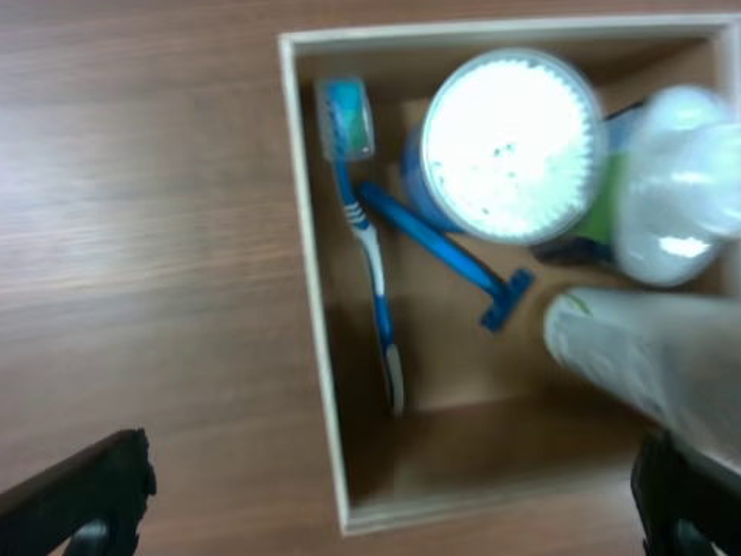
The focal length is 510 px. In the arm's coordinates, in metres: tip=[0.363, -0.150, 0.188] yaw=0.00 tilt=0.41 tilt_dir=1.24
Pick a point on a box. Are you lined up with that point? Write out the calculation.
Box: at (509, 432)
Where the gripper would land: (345, 310)
Gap right in the image ≈ 0.083 m
Gap up in the image ≈ -0.059 m
Image right, in the arm's axes = (cos(yaw), sin(yaw)) = (cos(0.00), sin(0.00)) = (1.000, 0.000)
Image up, in the arm's axes = (-sin(yaw), cos(yaw)) = (0.000, 1.000)
Move = gap right · image right + gap up · image up = 0.083 · (1.000, 0.000) + (-0.059) · (0.000, 1.000) = (0.083, -0.059) m
New position = tip + move = (0.363, -0.150) + (0.083, -0.059) = (0.446, -0.209) m
Length of the move = √(0.083² + (-0.059)²) = 0.102 m
Lined up (within 0.02 m)? 0.102 ≥ 0.02, so no
